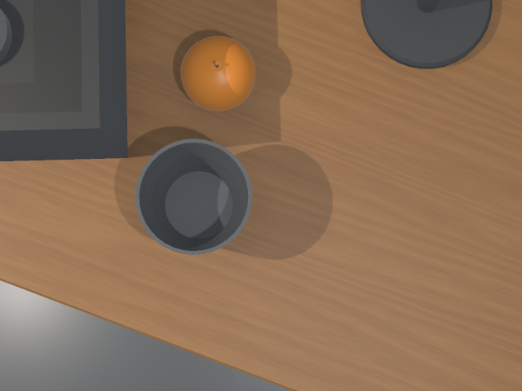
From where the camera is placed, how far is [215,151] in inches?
34.04

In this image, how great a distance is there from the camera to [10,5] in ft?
3.106

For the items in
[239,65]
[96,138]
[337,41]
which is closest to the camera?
[96,138]

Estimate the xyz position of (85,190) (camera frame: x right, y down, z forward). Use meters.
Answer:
(-0.151, -0.005, 0.935)

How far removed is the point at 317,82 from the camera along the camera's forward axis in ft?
3.101

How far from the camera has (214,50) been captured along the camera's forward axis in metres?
0.890

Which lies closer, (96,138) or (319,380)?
(96,138)

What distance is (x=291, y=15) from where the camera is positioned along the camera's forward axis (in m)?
0.950

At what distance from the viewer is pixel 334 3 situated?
3.122 ft

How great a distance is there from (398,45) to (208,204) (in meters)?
0.213

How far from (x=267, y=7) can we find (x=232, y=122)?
0.106 metres

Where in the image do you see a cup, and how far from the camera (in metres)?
(193,196), 0.931 metres

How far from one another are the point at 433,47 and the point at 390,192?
0.130m

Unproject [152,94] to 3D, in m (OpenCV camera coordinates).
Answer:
(-0.095, -0.087, 0.943)

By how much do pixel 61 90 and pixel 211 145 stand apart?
167 millimetres

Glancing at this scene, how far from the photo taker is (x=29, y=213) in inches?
36.74

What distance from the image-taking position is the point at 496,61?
948 millimetres
